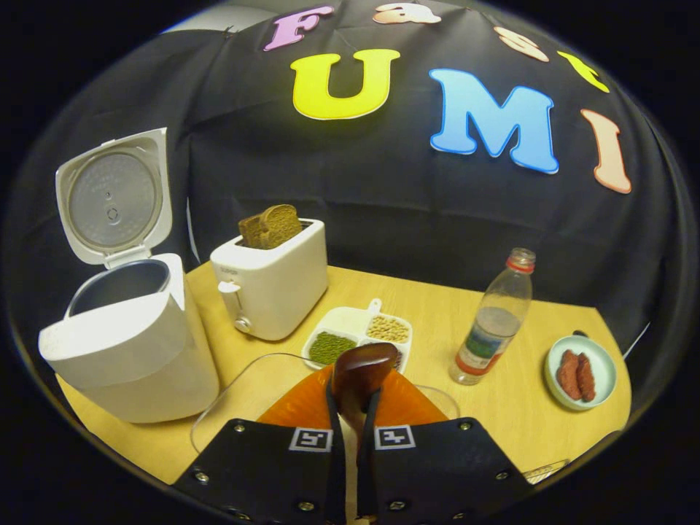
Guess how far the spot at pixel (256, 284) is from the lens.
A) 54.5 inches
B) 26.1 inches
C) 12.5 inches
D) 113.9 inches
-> C
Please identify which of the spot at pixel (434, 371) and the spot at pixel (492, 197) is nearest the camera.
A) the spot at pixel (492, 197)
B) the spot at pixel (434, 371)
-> B
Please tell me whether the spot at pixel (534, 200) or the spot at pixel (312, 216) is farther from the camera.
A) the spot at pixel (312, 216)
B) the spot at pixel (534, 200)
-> A
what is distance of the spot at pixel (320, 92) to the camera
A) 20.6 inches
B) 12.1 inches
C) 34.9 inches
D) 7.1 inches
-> A
